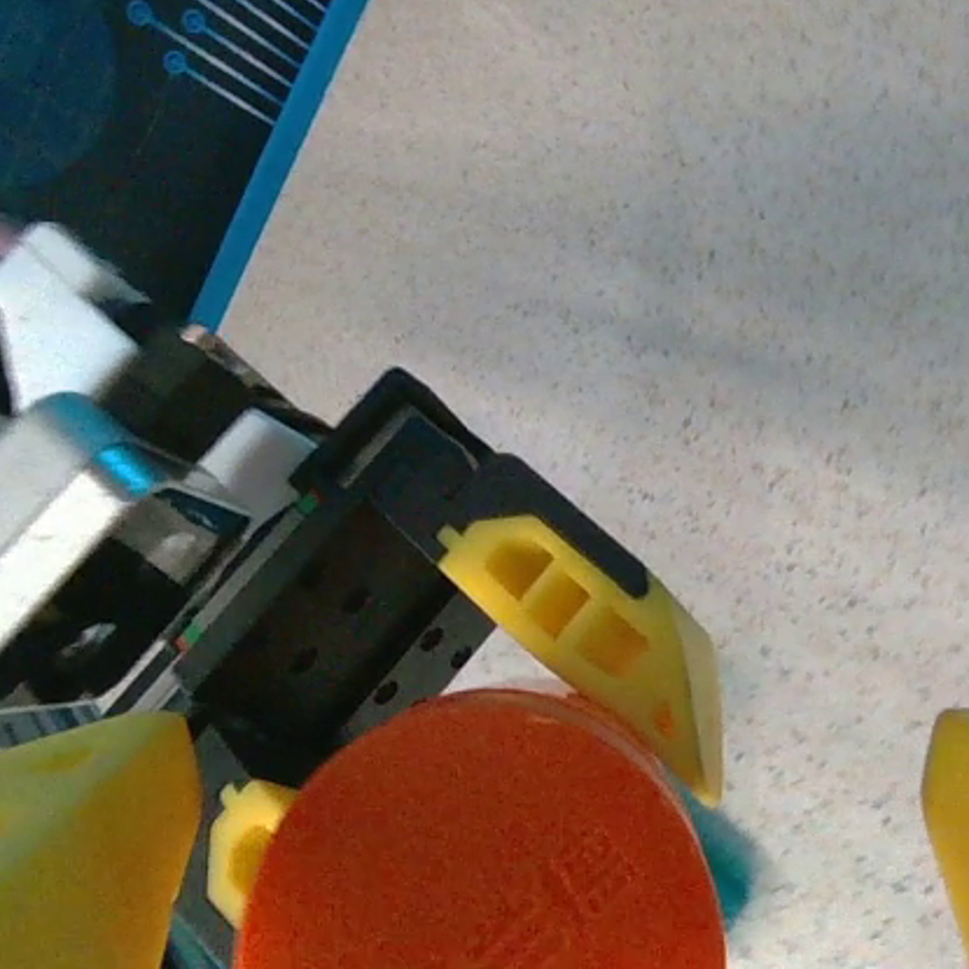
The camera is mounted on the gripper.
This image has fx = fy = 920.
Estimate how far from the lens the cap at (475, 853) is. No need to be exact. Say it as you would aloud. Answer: Nine centimetres.
